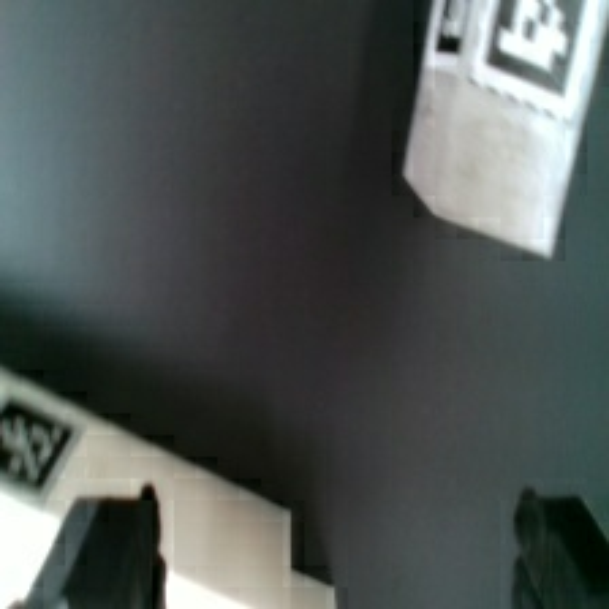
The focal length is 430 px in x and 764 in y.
the tagged leg at (498, 123) range from camera: 9.8 cm.
measured depth of the spot at pixel (406, 137): 12.8 cm.
the tagged leg at (498, 123) → the spot at pixel (20, 417) length: 14.1 cm.
distance camera to the spot at pixel (20, 417): 13.0 cm.
the spot at pixel (384, 284) / the spot at pixel (169, 210) distance: 6.7 cm.
the spot at pixel (169, 210) distance from lens: 12.9 cm.
